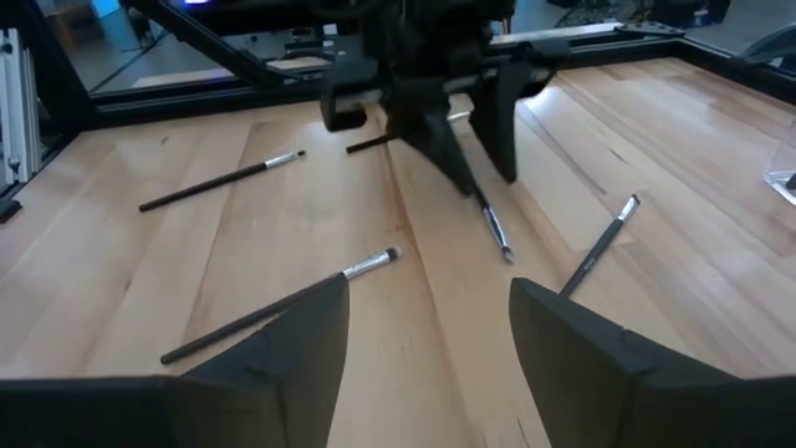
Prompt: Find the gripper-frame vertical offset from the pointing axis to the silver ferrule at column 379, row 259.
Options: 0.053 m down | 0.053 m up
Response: 0.053 m down

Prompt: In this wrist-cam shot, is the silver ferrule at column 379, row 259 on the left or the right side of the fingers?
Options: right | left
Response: left

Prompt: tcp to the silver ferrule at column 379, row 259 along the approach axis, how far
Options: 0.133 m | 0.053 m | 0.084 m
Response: 0.133 m

